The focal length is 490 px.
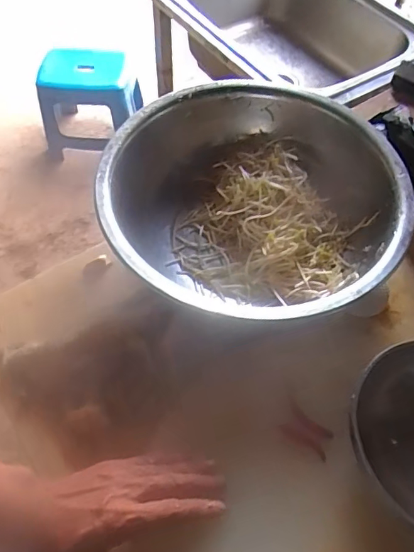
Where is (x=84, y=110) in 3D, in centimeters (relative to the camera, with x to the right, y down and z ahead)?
(-49.3, -66.8, 196.0)

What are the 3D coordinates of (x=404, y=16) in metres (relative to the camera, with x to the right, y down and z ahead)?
(0.509, -0.668, 1.234)

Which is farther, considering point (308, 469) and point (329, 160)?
point (329, 160)

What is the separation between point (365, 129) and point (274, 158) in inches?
4.83

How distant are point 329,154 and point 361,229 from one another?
130 mm

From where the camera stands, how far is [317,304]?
486 millimetres

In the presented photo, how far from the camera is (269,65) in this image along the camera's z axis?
1.467m

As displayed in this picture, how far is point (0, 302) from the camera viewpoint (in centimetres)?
61.3

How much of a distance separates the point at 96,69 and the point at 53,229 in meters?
0.568

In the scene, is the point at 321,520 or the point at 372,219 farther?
the point at 372,219

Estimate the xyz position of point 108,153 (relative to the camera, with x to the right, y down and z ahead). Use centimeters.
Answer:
(-11.7, -14.6, 58.1)

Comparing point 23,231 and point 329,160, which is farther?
point 23,231

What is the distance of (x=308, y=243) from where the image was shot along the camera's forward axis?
61.0 centimetres

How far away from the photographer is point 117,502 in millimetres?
402

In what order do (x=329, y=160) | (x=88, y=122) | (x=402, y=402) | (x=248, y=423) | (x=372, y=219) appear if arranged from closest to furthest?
(x=402, y=402) < (x=248, y=423) < (x=372, y=219) < (x=329, y=160) < (x=88, y=122)

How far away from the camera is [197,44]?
128.0 centimetres

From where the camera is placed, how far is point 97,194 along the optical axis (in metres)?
0.546

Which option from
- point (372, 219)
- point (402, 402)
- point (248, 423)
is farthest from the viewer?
point (372, 219)

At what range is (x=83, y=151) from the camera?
183.7cm

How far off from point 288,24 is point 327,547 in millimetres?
1431

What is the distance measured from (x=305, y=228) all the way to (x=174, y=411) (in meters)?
0.280

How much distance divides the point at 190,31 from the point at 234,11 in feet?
0.939

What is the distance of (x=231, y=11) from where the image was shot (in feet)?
4.731
